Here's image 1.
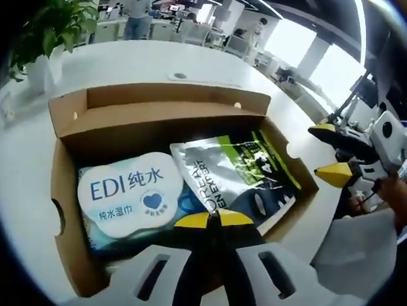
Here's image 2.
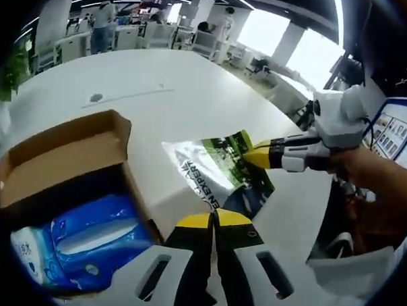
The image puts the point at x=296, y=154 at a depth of 15 cm.
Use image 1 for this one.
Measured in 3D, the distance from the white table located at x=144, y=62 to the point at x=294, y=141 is 57 cm.
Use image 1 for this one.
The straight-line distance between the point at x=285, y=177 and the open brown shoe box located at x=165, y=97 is 26 cm.
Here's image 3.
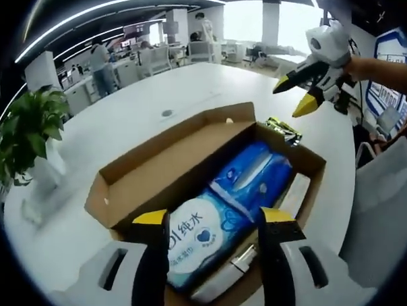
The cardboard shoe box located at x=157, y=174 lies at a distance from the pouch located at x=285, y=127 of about 37 cm.
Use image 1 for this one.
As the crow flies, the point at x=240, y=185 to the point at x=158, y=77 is 38 cm.
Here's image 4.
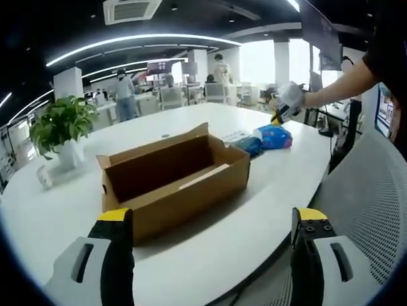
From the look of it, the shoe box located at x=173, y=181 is 36 cm from the camera.
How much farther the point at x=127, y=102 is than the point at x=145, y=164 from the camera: 205 cm.
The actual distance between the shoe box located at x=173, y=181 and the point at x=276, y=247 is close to 28 cm.
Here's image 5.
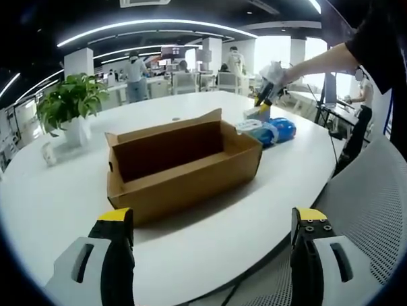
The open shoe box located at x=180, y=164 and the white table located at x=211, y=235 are 20 cm apart.
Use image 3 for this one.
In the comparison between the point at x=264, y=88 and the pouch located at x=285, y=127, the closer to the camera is the pouch located at x=285, y=127.
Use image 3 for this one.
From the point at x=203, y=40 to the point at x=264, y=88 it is 282 cm.
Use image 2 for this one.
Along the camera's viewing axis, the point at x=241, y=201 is 19 cm out.
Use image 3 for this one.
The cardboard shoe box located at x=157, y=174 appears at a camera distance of 21 cm.
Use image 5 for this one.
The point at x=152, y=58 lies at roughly 485 cm from the camera.
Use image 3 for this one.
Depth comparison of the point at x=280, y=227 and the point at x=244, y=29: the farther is the point at x=244, y=29.
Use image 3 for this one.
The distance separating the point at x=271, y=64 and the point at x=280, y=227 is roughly 484 cm.
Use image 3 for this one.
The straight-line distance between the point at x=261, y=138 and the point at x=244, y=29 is 547 cm.
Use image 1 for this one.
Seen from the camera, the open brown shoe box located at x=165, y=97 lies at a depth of 27 cm.
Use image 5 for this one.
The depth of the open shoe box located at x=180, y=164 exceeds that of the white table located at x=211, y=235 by 15 cm.
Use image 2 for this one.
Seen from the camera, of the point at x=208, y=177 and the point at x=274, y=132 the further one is the point at x=274, y=132.
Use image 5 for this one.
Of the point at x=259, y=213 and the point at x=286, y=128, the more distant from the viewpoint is the point at x=286, y=128.
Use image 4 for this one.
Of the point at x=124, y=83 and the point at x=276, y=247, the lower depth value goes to the point at x=276, y=247.
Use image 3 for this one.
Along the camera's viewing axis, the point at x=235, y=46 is 353 cm out.
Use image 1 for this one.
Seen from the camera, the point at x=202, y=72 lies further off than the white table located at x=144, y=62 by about 7 cm.
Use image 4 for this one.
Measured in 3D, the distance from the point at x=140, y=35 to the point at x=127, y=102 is 243 cm.
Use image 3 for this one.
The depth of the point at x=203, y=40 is 241 cm.
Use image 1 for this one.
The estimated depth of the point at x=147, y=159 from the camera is 14 cm.
